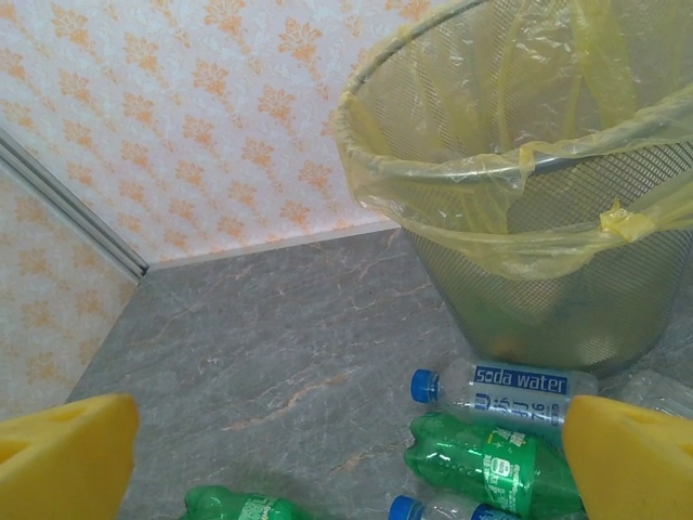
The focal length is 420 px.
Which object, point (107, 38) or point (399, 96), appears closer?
point (399, 96)

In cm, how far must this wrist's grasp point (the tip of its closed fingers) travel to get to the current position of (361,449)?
38.2

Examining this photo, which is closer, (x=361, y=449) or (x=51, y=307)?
(x=361, y=449)

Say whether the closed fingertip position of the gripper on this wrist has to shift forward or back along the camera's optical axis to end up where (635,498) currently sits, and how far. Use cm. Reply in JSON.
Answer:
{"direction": "back", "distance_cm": 2.1}

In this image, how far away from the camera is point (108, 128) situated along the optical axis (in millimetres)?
670

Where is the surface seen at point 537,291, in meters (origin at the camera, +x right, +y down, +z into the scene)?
(0.131, 0.025, 0.296)

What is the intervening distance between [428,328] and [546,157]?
0.333 metres

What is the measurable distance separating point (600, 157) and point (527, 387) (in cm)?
22.5

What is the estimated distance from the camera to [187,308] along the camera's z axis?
28.76 inches

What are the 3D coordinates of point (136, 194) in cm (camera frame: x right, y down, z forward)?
(-39.3, -11.4, 77.3)

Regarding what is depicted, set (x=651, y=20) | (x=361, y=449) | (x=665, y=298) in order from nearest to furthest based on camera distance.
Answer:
(x=651, y=20), (x=665, y=298), (x=361, y=449)

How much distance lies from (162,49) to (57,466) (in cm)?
60.9

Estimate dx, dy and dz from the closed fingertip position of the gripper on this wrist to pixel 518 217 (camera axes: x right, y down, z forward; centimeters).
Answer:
(8.9, -5.6, 13.2)

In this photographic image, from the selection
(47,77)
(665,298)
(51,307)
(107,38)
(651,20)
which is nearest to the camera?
(651,20)

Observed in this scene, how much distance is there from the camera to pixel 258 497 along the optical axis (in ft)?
1.291

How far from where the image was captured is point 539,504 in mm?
309

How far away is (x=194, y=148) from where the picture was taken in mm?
669

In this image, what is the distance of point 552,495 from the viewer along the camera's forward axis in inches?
12.05

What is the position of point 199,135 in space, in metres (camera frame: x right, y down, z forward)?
(-0.233, -0.186, 0.649)

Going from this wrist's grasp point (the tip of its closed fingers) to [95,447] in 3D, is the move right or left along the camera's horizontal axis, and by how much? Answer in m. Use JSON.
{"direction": "left", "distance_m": 0.048}

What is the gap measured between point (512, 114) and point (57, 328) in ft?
2.725

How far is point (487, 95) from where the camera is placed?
0.424 metres

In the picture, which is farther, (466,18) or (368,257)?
(368,257)

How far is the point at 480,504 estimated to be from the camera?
326 millimetres

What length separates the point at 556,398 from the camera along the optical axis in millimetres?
340

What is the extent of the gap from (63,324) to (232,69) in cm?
57.8

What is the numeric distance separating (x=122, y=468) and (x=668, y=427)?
10.6 cm
